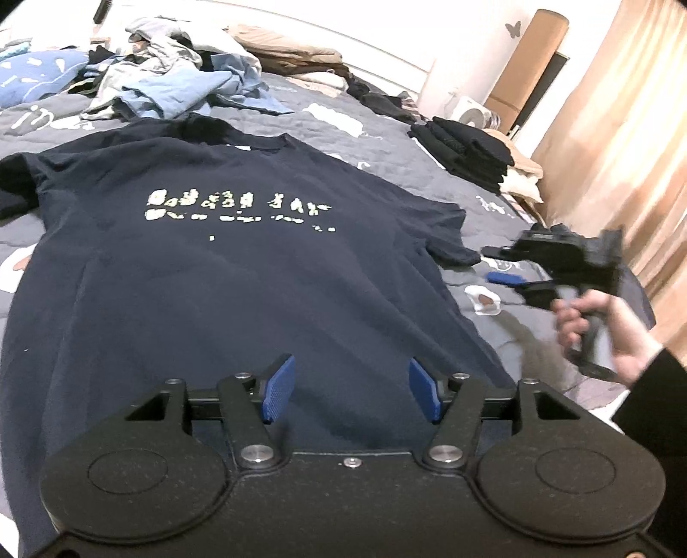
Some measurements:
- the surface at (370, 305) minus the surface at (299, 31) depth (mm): -984
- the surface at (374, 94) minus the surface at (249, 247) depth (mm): 1026
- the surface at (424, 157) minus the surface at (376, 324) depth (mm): 640
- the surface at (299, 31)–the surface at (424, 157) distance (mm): 1135
